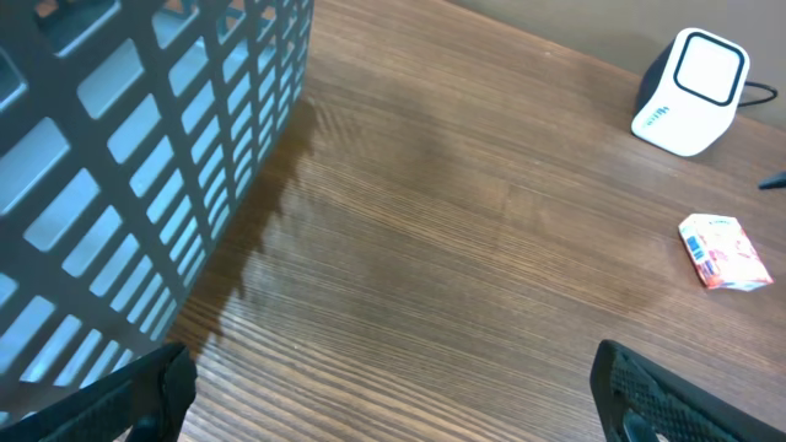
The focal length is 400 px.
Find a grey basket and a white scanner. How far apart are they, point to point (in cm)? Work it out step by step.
Grey basket: pixel (151, 86), depth ≈ 13.8 cm
White scanner: pixel (696, 74), depth ≈ 45.4 cm
Difference in the image plane ≈ 45.2 cm
Depth difference = 45.4 - 13.8 = 31.6 cm
Straight-line distance = sqrt(difference in the image plane^2 + depth difference^2) = sqrt(45.2^2 + 31.6^2) = 55.2 cm
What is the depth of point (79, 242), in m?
0.13
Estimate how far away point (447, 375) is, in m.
0.30
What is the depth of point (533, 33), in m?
0.57
